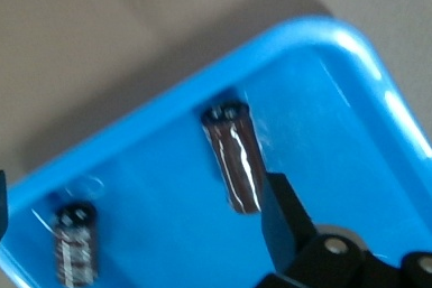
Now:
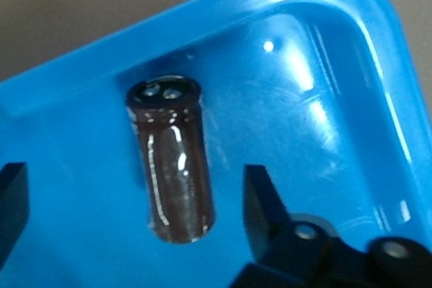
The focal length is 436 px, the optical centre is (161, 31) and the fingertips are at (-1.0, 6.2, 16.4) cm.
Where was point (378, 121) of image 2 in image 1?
[383, 125]
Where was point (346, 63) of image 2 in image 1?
[350, 81]
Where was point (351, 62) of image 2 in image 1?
[352, 81]
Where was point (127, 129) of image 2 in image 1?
[204, 140]
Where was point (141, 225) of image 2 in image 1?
[223, 206]
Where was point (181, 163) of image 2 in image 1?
[243, 159]
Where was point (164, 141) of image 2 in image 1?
[230, 146]
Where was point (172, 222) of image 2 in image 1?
[243, 199]
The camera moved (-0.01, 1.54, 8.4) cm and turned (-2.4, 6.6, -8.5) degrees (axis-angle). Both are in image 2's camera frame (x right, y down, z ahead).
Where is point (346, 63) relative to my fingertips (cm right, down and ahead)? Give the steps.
Match in image 1: (350, 81)
Lens distortion: small
Without the rotation = (350, 81) rotated by (2.4, -6.6, 8.5) degrees = (285, 83)
Disparity in x = 285 - 346 = -61 px
Pixels from centre = 285 - 161 = 124 px
Depth = (focal length × move right - pixels from centre × move ahead) / disparity = (436 × (-0.01) - 124 × 8.4) / (-61) = (-4.36 - 1041.6) / (-61) = -1045.96 / (-61) = 17.1 cm
Right of the camera = (x - centre x) × depth / focal length = (346 - 161) × 17.1 / 436 = 7.3 cm
Down from the camera = (y - centre y) × depth / focal length = (63 - 31) × 17.1 / 436 = 1.3 cm
Offset = (right, down, depth) - fingertips = (7.3, 1.3, 17.1) - (-1.0, 6.2, 16.4) = (8.3, -4.9, 0.7) cm
Between the fingers? no
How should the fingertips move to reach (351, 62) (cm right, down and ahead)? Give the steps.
Match in image 1: (352, 81)
Lens distortion: small
Without the rotation = (352, 81) rotated by (2.4, -6.6, 8.5) degrees = (287, 84)
Disparity in x = 287 - 351 = -64 px
Pixels from centre = 287 - 161 = 126 px
Depth = (focal length × move right - pixels from centre × move ahead) / disparity = (436 × (-0.01) - 126 × 8.4) / (-64) = (-4.36 - 1058.4) / (-64) = -1062.76 / (-64) = 16.6 cm
Right of the camera = (x - centre x) × depth / focal length = (351 - 161) × 16.6 / 436 = 7.2 cm
Down from the camera = (y - centre y) × depth / focal length = (62 - 31) × 16.6 / 436 = 1.2 cm
Offset = (right, down, depth) - fingertips = (7.2, 1.2, 16.6) - (-1.0, 6.2, 16.4) = (8.2, -5.0, 0.2) cm
Between the fingers? no
